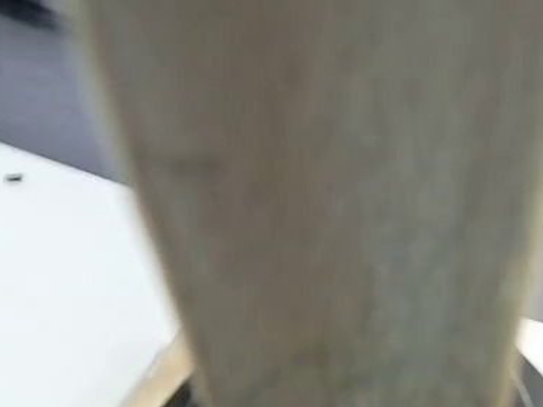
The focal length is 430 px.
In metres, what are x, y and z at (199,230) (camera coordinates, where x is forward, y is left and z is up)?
(0.044, 0.007, -0.003)

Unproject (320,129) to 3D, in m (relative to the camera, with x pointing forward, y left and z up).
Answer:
(0.040, -0.004, 0.007)

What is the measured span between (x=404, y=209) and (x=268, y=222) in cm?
1.3

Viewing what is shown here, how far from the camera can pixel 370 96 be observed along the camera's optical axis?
0.039 m

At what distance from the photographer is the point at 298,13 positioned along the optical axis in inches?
1.53

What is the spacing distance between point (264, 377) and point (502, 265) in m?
0.028

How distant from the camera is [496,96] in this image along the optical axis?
3.9cm

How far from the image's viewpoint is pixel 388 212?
41mm

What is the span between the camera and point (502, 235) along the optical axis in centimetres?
4.1

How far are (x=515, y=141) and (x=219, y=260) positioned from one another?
30 mm

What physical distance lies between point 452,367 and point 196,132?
0.118ft

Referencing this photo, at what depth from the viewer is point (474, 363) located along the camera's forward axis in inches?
1.72

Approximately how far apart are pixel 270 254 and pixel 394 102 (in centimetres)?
1.8

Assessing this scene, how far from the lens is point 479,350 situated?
43mm

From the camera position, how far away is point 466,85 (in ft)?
0.127

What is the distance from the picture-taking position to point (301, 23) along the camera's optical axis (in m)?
0.039

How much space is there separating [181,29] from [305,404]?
0.039 meters

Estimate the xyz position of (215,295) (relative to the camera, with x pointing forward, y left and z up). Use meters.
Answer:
(0.045, 0.006, -0.010)
